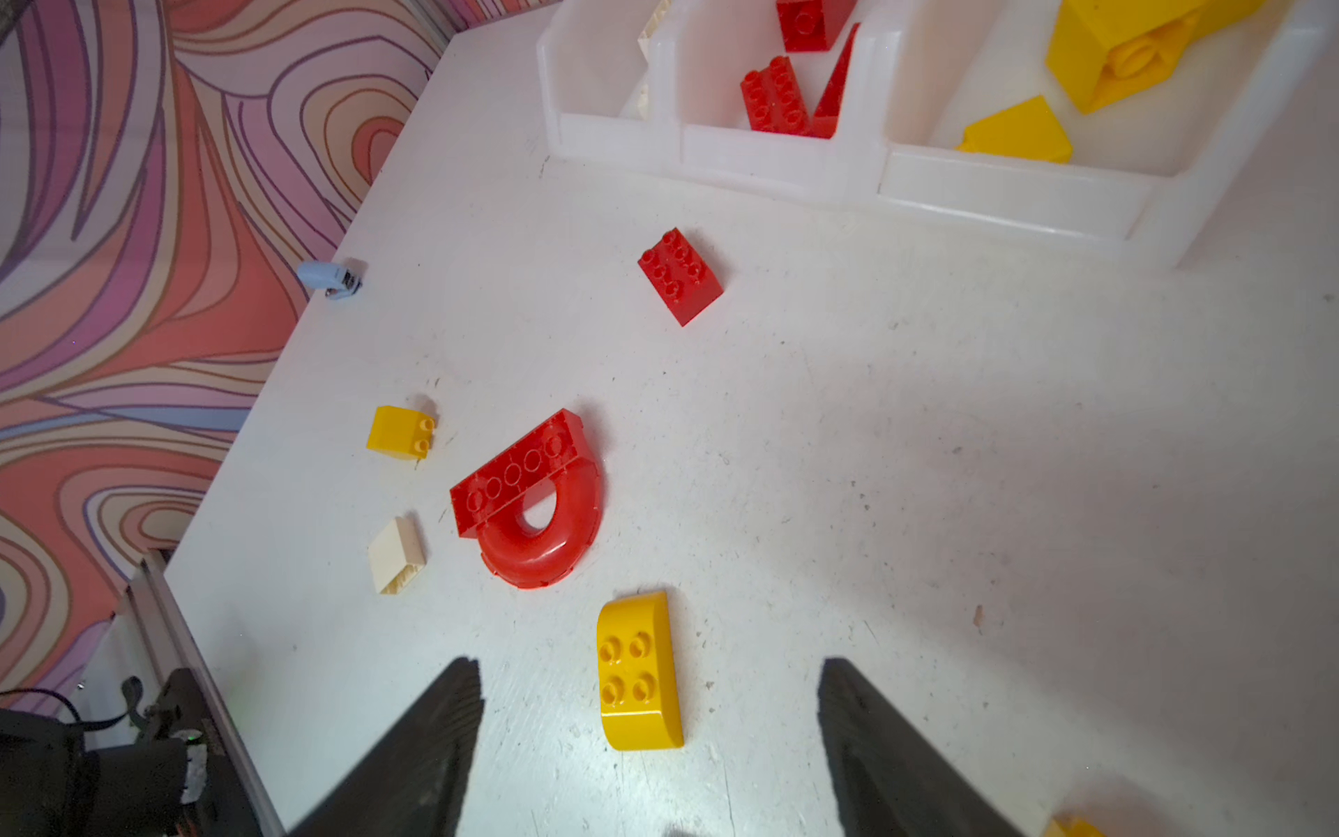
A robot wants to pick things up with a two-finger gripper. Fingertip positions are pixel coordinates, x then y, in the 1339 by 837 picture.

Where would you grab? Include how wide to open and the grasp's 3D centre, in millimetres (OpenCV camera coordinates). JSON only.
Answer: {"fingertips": [[595, 673], [693, 661]], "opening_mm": 55, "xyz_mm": [-2, 115, 231]}

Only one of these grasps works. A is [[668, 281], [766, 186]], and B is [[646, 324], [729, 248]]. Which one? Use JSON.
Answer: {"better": "B", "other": "finger_hits_object"}

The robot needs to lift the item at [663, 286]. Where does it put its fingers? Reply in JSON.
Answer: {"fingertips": [[649, 310], [716, 251]]}

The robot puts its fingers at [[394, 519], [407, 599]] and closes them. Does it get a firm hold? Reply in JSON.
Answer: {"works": true}

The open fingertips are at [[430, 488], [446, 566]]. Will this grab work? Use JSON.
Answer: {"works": false, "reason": "misses"}

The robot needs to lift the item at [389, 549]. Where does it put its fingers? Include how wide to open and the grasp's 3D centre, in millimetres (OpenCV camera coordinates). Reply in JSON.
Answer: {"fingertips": [[396, 502], [409, 613]], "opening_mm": 84, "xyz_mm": [-177, 92, 341]}

